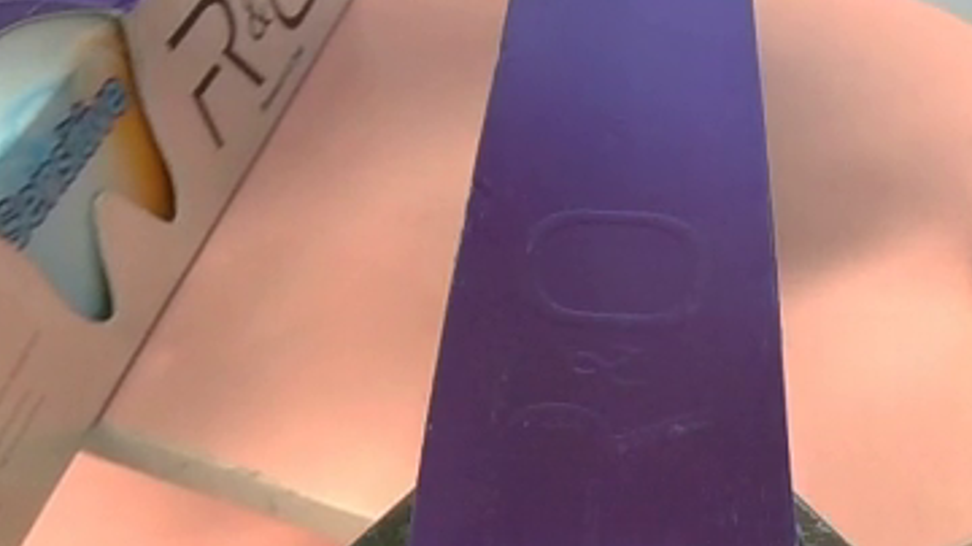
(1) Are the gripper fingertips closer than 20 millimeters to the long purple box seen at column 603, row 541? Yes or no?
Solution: no
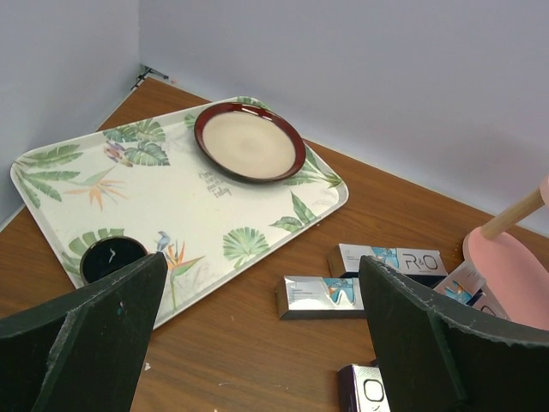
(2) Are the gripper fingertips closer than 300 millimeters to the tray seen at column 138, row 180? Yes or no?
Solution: no
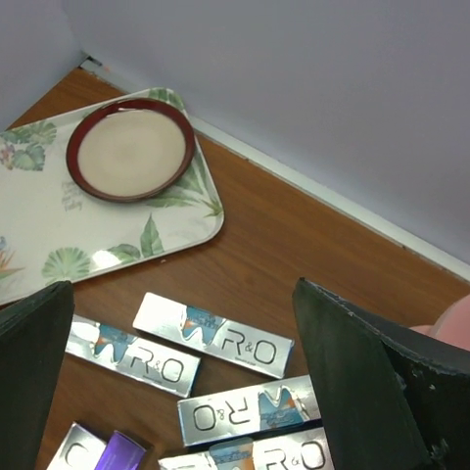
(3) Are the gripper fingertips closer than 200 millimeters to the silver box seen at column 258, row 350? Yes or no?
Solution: no
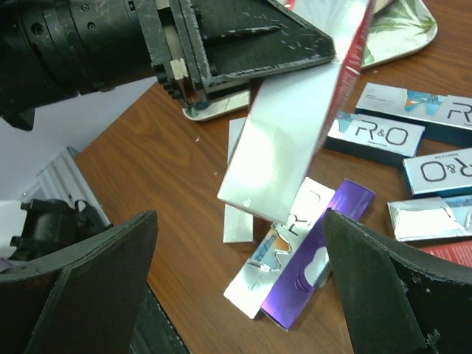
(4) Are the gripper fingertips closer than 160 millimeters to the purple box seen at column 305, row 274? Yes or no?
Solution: no
